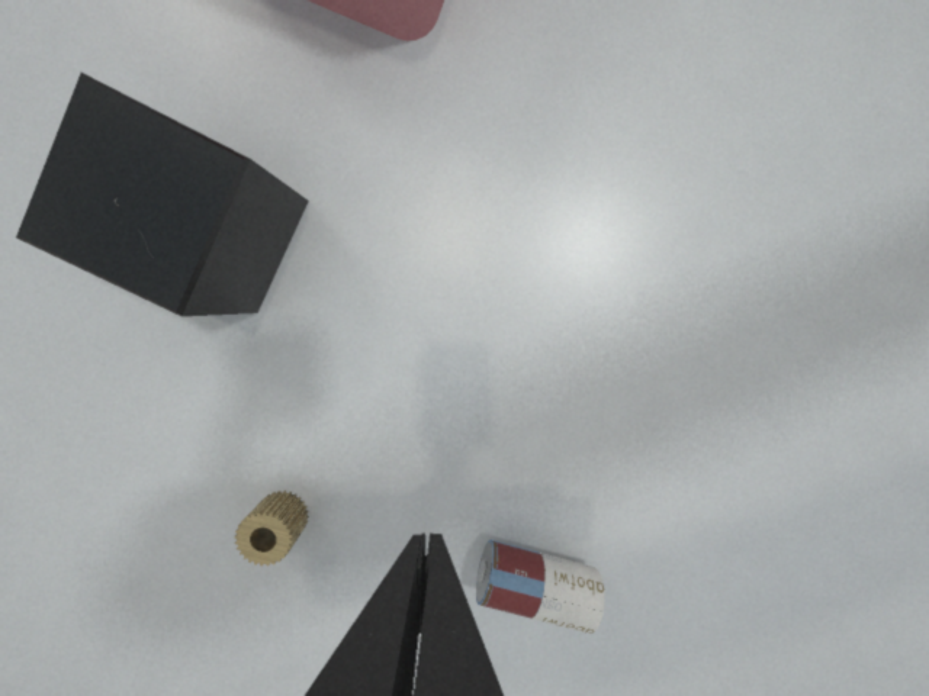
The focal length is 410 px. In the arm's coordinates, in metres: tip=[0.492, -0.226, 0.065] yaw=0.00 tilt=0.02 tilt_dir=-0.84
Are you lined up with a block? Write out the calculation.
Block: at (158, 208)
Going straight down, the gripper lands at: (438, 453)
Gap right in the image ≈ -0.078 m
Gap up in the image ≈ 0.099 m
Image right, in the arm's axes = (cos(yaw), sin(yaw)) = (cos(0.00), sin(0.00)) = (1.000, 0.000)
Image up, in the arm's axes = (-sin(yaw), cos(yaw)) = (0.000, 1.000)
Move = gap right × image right + gap up × image up = -0.078 × (1.000, 0.000) + 0.099 × (0.000, 1.000) = (-0.078, 0.099) m
New position = tip + move = (0.492, -0.226) + (-0.078, 0.099) = (0.414, -0.127) m
Length of the move = √((-0.078)² + 0.099²) = 0.126 m
Lined up (within 0.02 m)? 0.126 ≥ 0.02, so no
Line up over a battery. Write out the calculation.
Battery: at (540, 586)
Going straight down, the gripper lands at: (438, 453)
Gap right in the image ≈ 0.041 m
Gap up in the image ≈ -0.049 m
Image right, in the arm's axes = (cos(yaw), sin(yaw)) = (cos(0.00), sin(0.00)) = (1.000, 0.000)
Image up, in the arm's axes = (-sin(yaw), cos(yaw)) = (0.000, 1.000)
Move = gap right × image right + gap up × image up = 0.041 × (1.000, 0.000) + (-0.049) × (0.000, 1.000) = (0.041, -0.049) m
New position = tip + move = (0.492, -0.226) + (0.041, -0.049) = (0.533, -0.275) m
Length of the move = √(0.041² + (-0.049)²) = 0.064 m
Already lined up (within 0.02 m)? 0.064 ≥ 0.02, so no
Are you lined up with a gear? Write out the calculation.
Gear: at (275, 516)
Going straight down, the gripper lands at: (438, 453)
Gap right in the image ≈ -0.067 m
Gap up in the image ≈ -0.016 m
Image right, in the arm's axes = (cos(yaw), sin(yaw)) = (cos(0.00), sin(0.00)) = (1.000, 0.000)
Image up, in the arm's axes = (-sin(yaw), cos(yaw)) = (0.000, 1.000)
Move = gap right × image right + gap up × image up = -0.067 × (1.000, 0.000) + (-0.016) × (0.000, 1.000) = (-0.067, -0.016) m
New position = tip + move = (0.492, -0.226) + (-0.067, -0.016) = (0.425, -0.242) m
Length of the move = √((-0.067)² + (-0.016)²) = 0.069 m
Lined up (within 0.02 m)? 0.069 ≥ 0.02, so no
